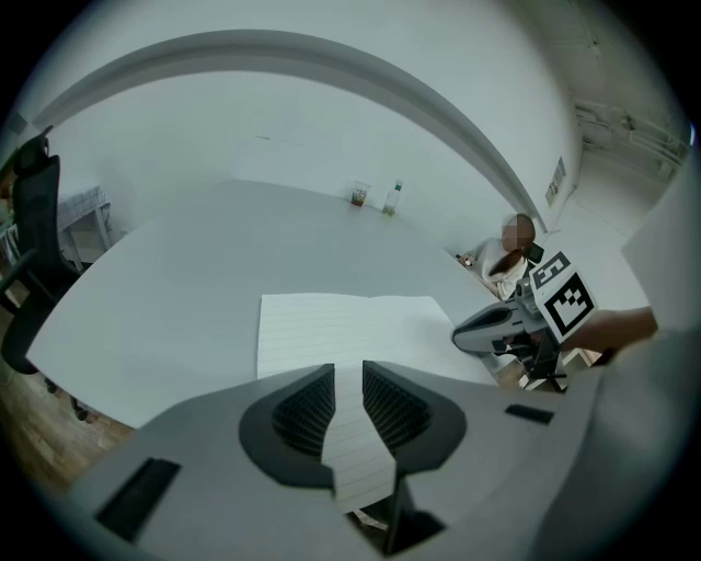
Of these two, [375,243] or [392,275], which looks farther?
[375,243]

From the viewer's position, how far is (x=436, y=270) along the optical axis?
0.45 metres

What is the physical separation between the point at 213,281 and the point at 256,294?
65 mm

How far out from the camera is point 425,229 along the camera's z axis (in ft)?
3.83

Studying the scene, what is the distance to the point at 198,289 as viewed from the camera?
164 millimetres

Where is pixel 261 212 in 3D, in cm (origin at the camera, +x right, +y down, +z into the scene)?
(-24.0, -19.1, 40.8)

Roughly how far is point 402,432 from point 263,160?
3.390ft

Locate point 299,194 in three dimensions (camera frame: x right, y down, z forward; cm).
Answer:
(-22.3, -39.6, 69.0)

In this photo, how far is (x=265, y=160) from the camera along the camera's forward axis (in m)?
0.68

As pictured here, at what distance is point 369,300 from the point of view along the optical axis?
0.811 feet

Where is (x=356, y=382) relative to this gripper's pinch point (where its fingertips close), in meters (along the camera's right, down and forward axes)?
(-0.001, 0.043, 0.034)

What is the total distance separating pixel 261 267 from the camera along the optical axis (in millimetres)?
233

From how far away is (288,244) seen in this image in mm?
310

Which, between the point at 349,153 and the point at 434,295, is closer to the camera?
the point at 434,295

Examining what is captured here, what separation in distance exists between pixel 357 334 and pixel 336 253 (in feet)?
0.63

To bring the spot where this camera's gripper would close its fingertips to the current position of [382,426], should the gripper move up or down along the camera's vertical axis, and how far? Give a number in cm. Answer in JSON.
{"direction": "down", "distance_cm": 3.7}

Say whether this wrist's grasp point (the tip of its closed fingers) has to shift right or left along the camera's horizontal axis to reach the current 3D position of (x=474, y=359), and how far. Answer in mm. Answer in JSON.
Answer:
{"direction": "right", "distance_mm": 185}

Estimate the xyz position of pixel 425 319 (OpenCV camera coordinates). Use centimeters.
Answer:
(12.3, 6.1, 24.8)

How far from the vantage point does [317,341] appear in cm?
16.8

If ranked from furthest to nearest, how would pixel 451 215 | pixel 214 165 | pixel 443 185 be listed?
pixel 451 215 > pixel 443 185 > pixel 214 165

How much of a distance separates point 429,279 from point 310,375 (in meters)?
0.37

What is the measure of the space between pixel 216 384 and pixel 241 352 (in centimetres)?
3.7

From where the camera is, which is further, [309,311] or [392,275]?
[392,275]

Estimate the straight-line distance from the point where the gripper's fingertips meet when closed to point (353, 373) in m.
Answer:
0.06

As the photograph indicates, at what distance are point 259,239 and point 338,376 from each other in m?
0.28

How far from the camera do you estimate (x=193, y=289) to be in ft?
0.53

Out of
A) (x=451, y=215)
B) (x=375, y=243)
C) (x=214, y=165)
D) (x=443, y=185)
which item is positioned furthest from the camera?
(x=451, y=215)
